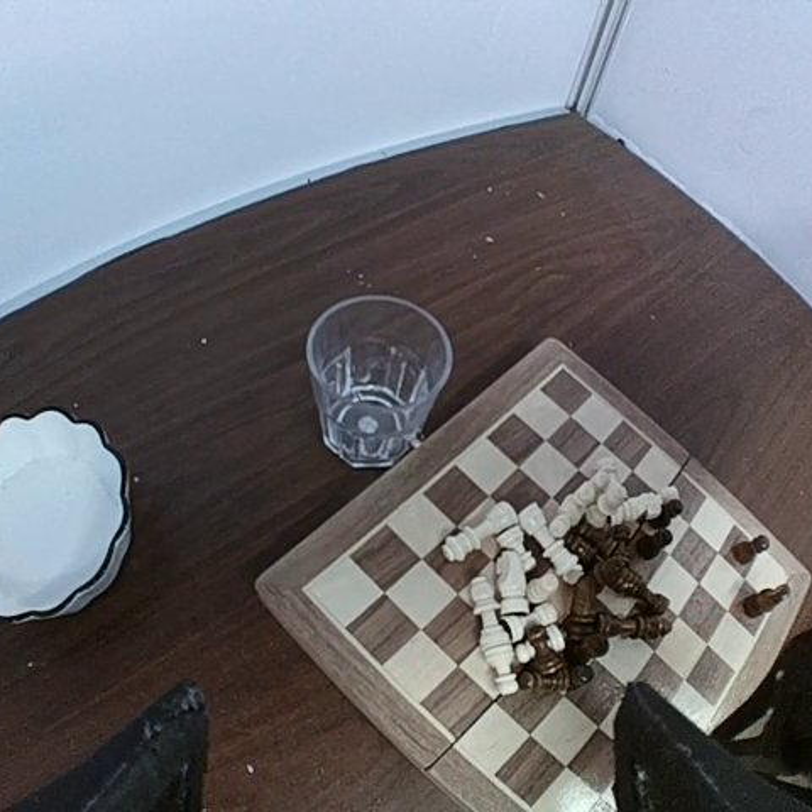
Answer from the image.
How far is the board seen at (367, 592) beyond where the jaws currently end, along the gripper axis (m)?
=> Close to 0.184 metres.
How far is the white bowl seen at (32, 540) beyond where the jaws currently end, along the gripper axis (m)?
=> Close to 0.187 metres.
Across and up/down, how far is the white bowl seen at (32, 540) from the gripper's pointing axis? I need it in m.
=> Move 0.248 metres to the left and 0.112 metres down.
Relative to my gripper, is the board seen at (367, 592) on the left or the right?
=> Left, no doubt.
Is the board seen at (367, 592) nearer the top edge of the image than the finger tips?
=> Yes.
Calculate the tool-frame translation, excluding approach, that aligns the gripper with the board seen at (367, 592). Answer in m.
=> In the tool frame, pointing the fingers straight at the board seen at (367, 592) calls for a shift of 0.026 metres to the left and 0.132 metres down.
